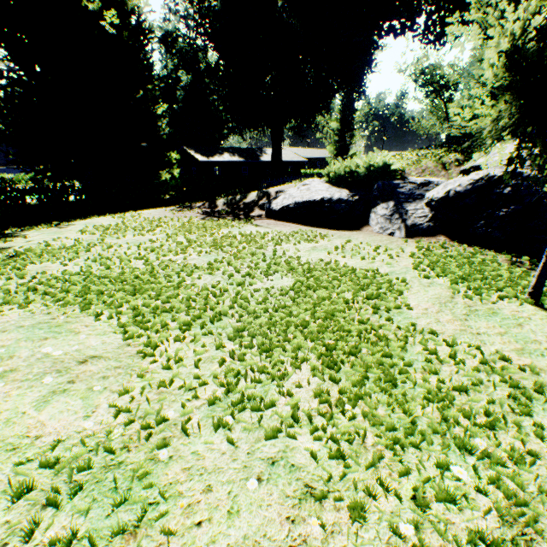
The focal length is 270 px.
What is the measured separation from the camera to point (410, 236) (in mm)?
7520

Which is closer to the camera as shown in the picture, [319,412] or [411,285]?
[319,412]

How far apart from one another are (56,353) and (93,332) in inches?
20.4

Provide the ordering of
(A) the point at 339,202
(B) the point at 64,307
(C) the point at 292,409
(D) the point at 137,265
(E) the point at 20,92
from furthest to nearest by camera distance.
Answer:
1. (E) the point at 20,92
2. (A) the point at 339,202
3. (D) the point at 137,265
4. (B) the point at 64,307
5. (C) the point at 292,409

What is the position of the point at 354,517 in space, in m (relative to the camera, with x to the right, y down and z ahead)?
(0.46, 1.37, 1.54)

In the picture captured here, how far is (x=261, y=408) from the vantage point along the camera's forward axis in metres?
2.24

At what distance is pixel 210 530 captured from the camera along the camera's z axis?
150cm

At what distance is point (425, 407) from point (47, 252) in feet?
25.6

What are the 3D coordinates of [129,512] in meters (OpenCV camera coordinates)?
(-0.84, 1.39, 1.59)

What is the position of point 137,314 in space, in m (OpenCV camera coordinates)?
(-1.83, 0.56, 3.68)

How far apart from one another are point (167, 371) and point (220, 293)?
1665 millimetres

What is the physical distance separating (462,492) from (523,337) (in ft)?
7.80

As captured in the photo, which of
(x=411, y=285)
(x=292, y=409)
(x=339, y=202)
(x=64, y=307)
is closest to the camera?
(x=292, y=409)

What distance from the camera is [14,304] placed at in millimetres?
3922

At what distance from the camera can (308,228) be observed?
8750 mm

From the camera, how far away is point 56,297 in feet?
13.6

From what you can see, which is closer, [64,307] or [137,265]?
[64,307]

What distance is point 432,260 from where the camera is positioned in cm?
551

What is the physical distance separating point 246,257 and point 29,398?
418cm

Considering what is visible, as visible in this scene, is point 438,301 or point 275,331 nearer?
point 275,331

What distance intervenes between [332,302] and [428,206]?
5.72 metres

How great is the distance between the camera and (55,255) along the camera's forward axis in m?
6.17

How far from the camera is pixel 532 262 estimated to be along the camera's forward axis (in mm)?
5484
